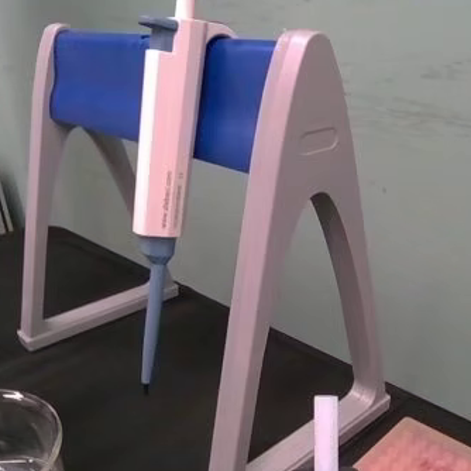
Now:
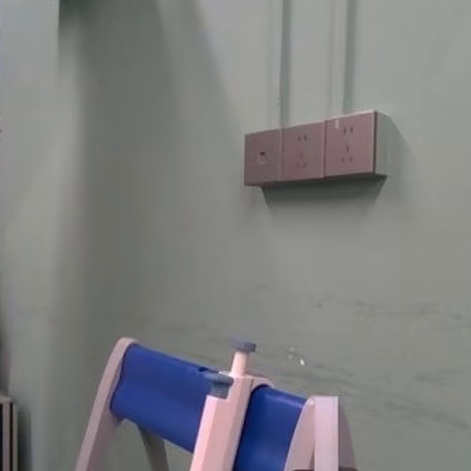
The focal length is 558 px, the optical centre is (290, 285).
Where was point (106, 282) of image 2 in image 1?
[56, 10]
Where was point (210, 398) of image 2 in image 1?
[150, 52]
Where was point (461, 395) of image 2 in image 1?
out of view
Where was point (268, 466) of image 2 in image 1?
[237, 141]
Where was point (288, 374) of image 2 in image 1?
hidden
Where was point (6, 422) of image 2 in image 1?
out of view
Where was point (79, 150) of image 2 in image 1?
out of view
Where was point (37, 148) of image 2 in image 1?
out of view
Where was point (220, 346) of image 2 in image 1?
hidden
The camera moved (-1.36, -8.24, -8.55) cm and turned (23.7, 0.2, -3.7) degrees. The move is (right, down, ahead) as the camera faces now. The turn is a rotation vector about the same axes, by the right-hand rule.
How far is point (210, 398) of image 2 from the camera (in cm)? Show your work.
Match in image 1: (150, 52)
Lens distortion: small
With the camera's turn undone = (150, 52) rotated by (-23.7, -0.2, 3.7) degrees = (166, 287)
Shift in y = 287 - 398 = -111 px
Pixels from centre = 287 - 285 = 2 px
Depth = (focal length * move down - pixels from centre * move ahead) / shift = (558 * (-8.24) - 2 * (-8.55)) / (-111) = (-4597.92 - (-17.1)) / (-111) = -4580.82 / (-111) = 41.3 cm
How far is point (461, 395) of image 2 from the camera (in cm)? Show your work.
Match in image 1: out of view, so can't triangulate
Depth by eye ~ 71.7 cm
